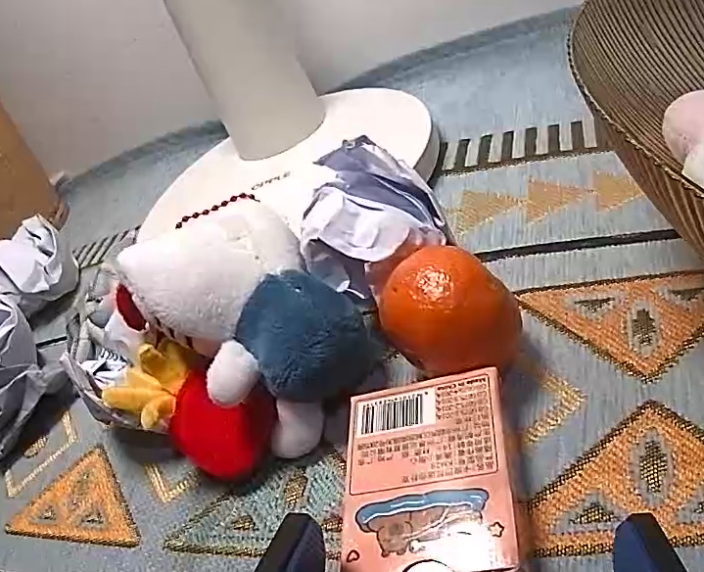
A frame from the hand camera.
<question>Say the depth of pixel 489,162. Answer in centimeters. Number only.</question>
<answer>25.4</answer>
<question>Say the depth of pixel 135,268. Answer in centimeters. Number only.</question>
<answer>17.8</answer>
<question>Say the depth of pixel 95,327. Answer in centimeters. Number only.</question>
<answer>25.6</answer>
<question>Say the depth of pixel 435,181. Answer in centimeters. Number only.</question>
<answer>25.8</answer>
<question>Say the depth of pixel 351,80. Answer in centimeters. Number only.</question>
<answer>35.1</answer>
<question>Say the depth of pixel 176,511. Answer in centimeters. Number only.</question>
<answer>18.2</answer>
